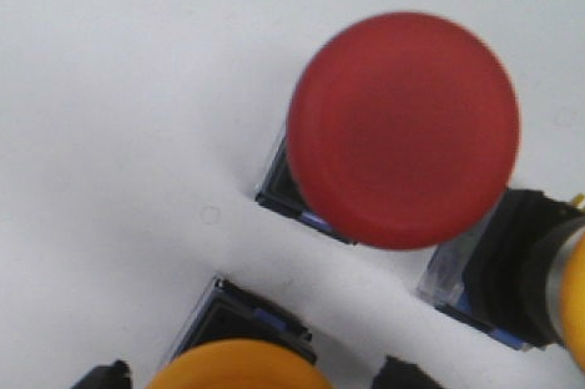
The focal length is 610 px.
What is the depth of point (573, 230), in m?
0.118
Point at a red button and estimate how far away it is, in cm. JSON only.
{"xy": [403, 135], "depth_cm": 9.8}
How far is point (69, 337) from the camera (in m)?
0.173
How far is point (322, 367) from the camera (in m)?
0.179
